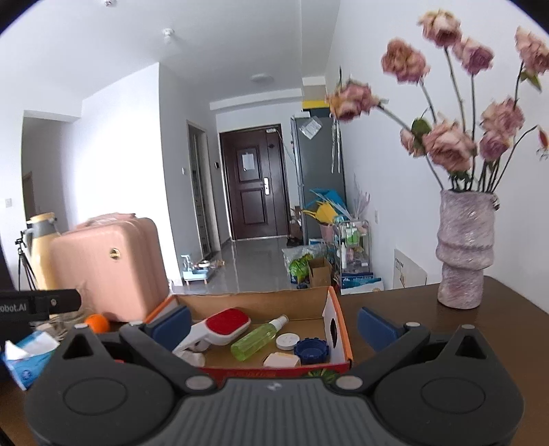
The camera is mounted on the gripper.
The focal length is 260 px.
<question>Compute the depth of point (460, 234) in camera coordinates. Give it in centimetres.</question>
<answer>38.7 centimetres.</answer>
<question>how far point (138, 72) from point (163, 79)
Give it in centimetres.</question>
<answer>37.1 centimetres.</answer>
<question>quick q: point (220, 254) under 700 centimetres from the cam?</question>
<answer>Yes.</answer>
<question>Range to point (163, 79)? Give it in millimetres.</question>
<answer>2355 millimetres.</answer>
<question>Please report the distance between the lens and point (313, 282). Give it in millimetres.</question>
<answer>2243 millimetres.</answer>
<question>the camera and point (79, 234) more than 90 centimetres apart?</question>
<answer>No.</answer>
